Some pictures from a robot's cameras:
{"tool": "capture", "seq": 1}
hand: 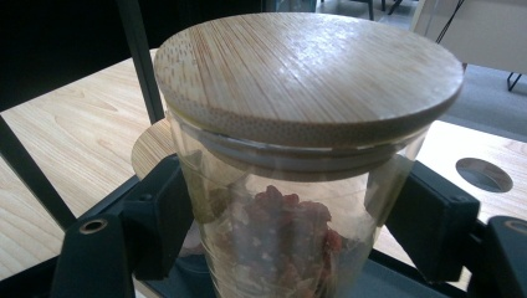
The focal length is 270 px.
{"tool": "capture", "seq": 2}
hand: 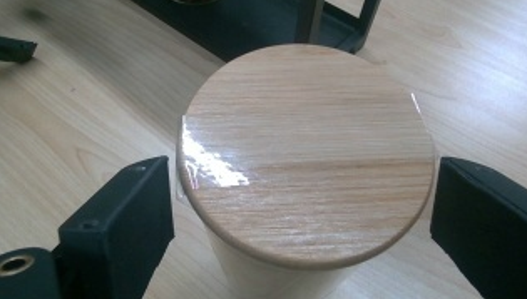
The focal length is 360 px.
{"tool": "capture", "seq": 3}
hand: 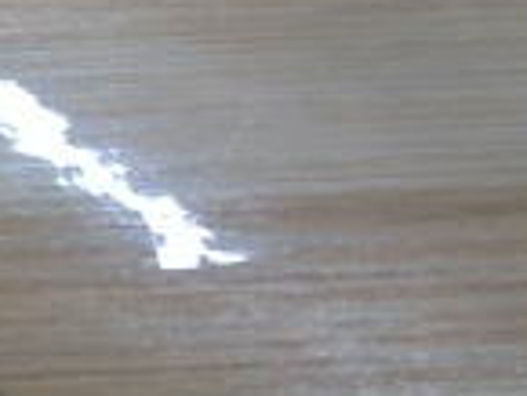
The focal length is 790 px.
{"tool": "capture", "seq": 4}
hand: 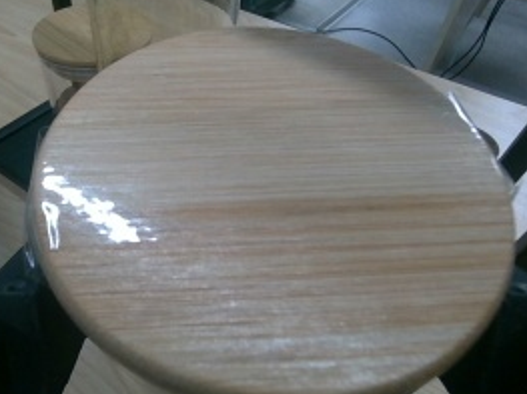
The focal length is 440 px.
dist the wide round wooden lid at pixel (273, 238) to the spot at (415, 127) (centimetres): 3.4
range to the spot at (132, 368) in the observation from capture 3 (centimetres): 6.1
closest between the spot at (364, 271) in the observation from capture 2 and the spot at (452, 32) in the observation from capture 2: spot at (364, 271) in the observation from capture 2
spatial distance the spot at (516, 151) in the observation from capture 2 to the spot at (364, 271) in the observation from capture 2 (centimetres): 17.5
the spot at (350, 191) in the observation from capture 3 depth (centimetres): 7.0
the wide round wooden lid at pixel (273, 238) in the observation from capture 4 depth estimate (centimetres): 6.1
